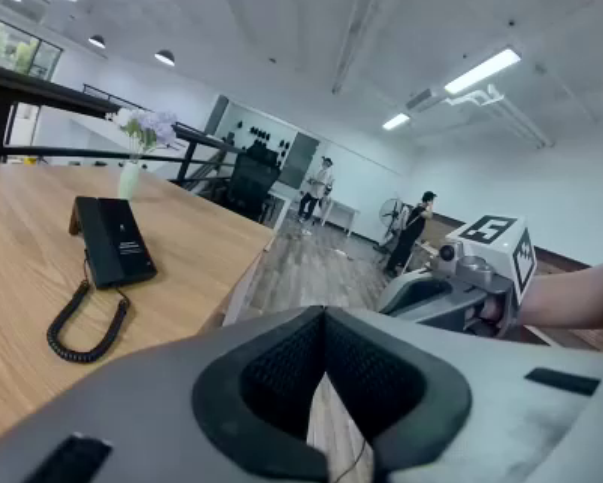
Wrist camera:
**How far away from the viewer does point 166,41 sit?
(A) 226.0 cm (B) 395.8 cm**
B

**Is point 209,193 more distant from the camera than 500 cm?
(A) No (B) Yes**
A

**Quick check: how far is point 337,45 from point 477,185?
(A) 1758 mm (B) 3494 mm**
B

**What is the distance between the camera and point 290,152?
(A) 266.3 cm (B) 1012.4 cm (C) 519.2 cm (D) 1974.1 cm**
C

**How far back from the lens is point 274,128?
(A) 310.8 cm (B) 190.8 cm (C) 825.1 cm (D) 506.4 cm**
D

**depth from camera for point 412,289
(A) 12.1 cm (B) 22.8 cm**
B

